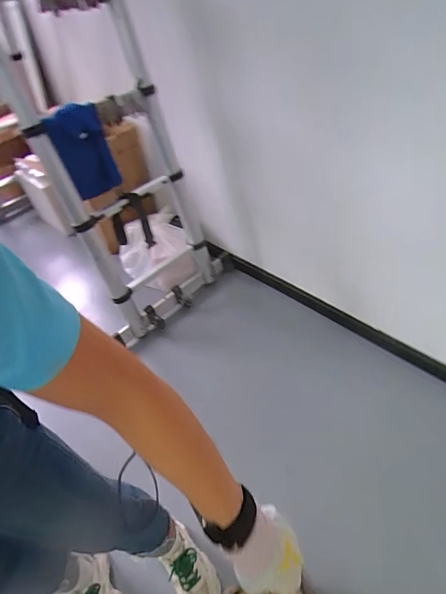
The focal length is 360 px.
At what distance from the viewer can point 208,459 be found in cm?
33.6

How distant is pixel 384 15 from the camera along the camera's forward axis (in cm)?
54.8

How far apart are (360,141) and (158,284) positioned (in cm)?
94.6

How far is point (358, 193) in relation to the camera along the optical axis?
3.373 feet

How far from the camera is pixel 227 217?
1445 millimetres

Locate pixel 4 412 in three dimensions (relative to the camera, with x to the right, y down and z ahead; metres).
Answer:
(-0.278, 0.146, 0.461)

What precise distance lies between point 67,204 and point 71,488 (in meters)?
0.858

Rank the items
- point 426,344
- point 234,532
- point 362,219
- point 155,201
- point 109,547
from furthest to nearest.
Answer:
point 155,201 → point 426,344 → point 362,219 → point 109,547 → point 234,532

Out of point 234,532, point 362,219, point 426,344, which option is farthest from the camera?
point 426,344

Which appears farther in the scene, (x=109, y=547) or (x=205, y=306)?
(x=205, y=306)

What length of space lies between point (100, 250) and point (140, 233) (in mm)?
194

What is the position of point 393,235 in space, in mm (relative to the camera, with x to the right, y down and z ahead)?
(521, -189, 1110)

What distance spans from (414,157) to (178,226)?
0.918 m

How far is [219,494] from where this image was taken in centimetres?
34.6

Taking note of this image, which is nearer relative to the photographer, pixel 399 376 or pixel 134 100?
pixel 134 100

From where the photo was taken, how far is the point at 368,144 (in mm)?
994

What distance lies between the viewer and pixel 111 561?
37.37 inches

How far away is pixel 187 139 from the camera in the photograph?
128.8cm

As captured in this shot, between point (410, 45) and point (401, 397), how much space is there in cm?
106.4

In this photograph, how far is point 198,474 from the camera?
0.335 m

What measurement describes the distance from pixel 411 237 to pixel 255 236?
56.9 cm

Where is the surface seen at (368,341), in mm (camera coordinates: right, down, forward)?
(545, 167, 1356)

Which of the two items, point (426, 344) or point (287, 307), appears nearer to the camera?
point (426, 344)
